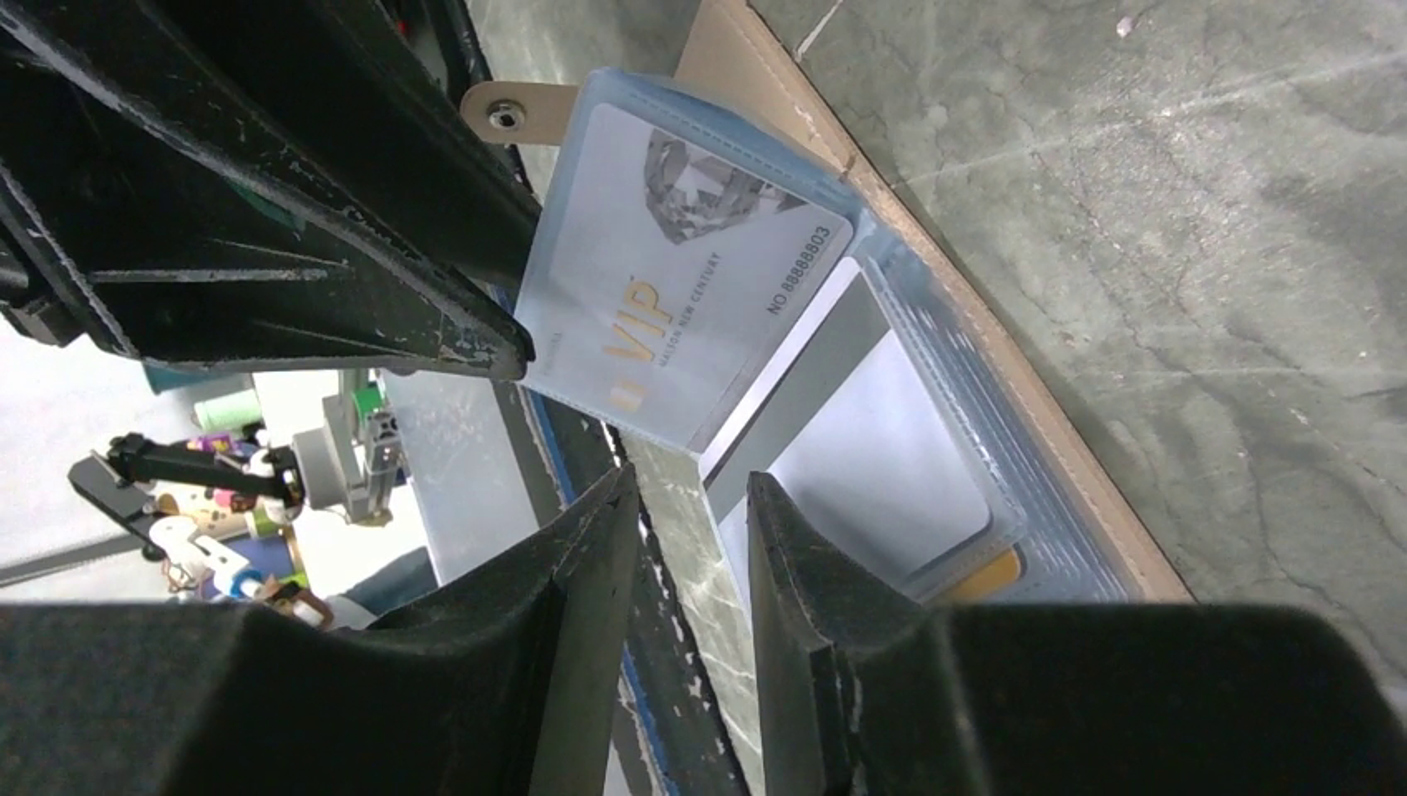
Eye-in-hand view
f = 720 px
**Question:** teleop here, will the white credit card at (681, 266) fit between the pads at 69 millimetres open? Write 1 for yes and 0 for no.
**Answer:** 1

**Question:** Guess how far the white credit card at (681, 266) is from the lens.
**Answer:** About 146 millimetres

